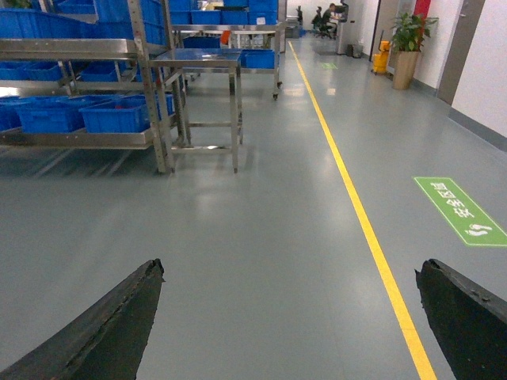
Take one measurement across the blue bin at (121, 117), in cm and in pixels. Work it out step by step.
True span ≈ 39.0 cm
Endpoints: (86, 126), (147, 111)
Apparent span = sqrt((147 - 86)^2 + (126 - 111)^2) = 63 px
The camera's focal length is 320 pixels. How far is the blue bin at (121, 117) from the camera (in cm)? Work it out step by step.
Depth = focal length * true span / apparent span = 320 * 39.0 / 63 = 198.1 cm
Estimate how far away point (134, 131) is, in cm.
202.3
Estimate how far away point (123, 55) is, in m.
1.771
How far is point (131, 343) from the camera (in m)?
0.081
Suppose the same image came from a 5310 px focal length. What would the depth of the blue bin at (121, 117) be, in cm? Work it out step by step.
Depth = focal length * true span / apparent span = 5310 * 39.0 / 63 = 3287.1 cm
